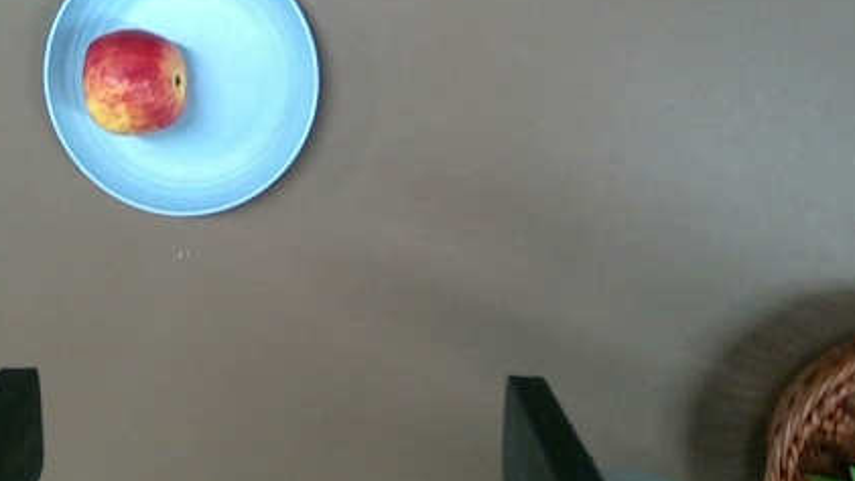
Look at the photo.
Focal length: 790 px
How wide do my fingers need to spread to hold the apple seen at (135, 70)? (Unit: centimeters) 6.7 centimeters
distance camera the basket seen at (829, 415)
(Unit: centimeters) 57.9 centimeters
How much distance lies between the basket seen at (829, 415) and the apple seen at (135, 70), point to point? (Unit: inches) 22.1 inches
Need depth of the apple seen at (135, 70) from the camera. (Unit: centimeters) 51.9 centimeters
